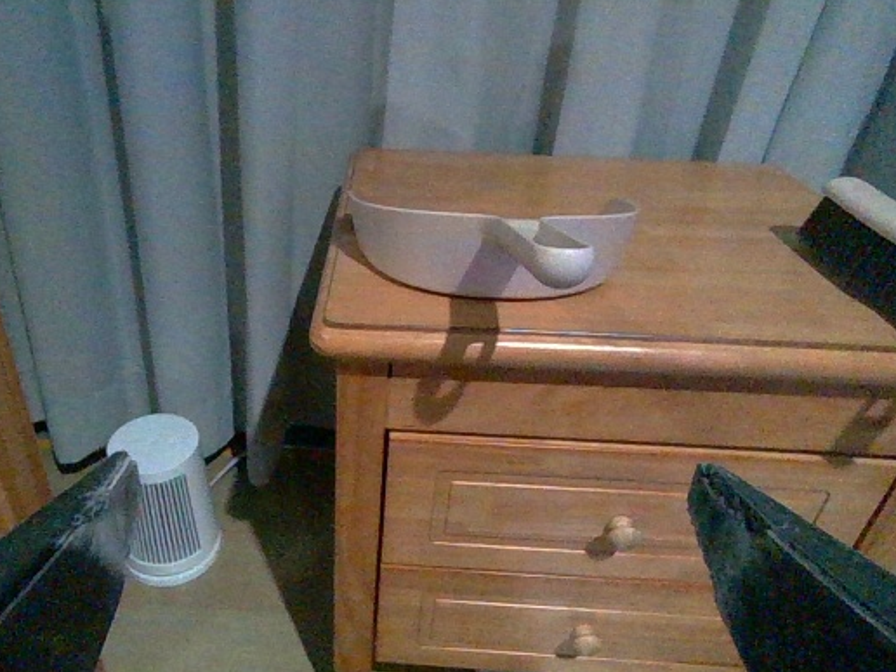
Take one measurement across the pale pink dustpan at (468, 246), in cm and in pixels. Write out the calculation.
Physical span ≈ 18.8 cm
Endpoints: (360, 244), (622, 250)
Apparent span = sqrt((622 - 360)^2 + (250 - 244)^2) = 262 px
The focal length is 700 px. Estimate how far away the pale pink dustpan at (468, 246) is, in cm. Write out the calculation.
Distance = focal length * physical span / apparent span = 700 * 18.8 / 262 = 50.2 cm
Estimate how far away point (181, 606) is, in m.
0.83
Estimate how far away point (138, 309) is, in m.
0.91
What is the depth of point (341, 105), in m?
0.77
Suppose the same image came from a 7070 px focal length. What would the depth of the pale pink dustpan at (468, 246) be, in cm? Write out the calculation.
Distance = focal length * physical span / apparent span = 7070 * 18.8 / 262 = 507.3 cm
